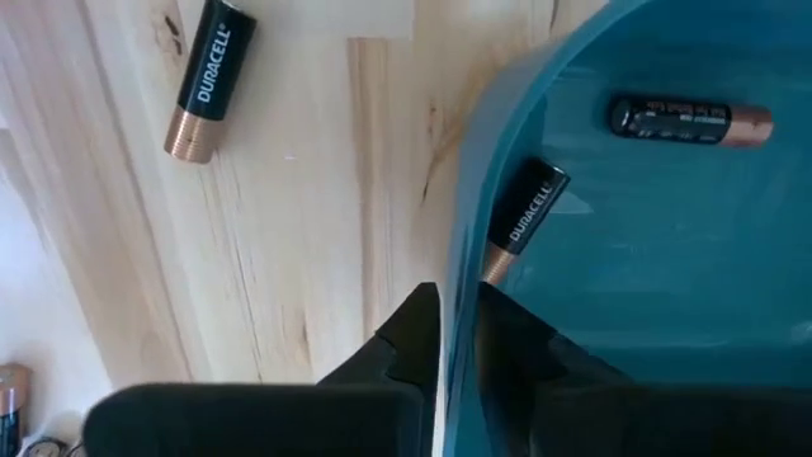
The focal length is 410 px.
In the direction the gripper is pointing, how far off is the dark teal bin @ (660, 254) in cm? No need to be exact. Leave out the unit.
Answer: 6
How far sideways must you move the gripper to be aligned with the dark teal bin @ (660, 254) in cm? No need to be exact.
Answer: 9 right
